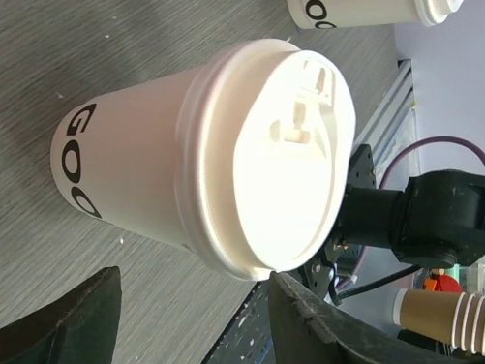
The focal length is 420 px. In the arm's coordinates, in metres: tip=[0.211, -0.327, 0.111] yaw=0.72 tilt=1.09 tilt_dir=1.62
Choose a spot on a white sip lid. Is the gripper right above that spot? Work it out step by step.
White sip lid: pixel (276, 111)
Where the gripper would land: (49, 250)
Error right in the image ≈ 0.013 m
Error up in the image ≈ 0.057 m
Image right, in the arm's axes = (cos(yaw), sin(yaw)) = (cos(0.72), sin(0.72)) = (0.752, 0.659)
Image up, in the arm's axes = (-sin(yaw), cos(yaw)) = (-0.659, 0.752)
Move = error right × image right + error up × image up = 0.013 × (0.752, 0.659) + 0.057 × (-0.659, 0.752) = (-0.028, 0.051) m
Goal = tip + move = (0.211, -0.327) + (-0.028, 0.051) = (0.183, -0.276) m
Length of the move = √((-0.028)² + 0.051²) = 0.058 m
Lined up (within 0.02 m)? 0.058 ≥ 0.02, so no
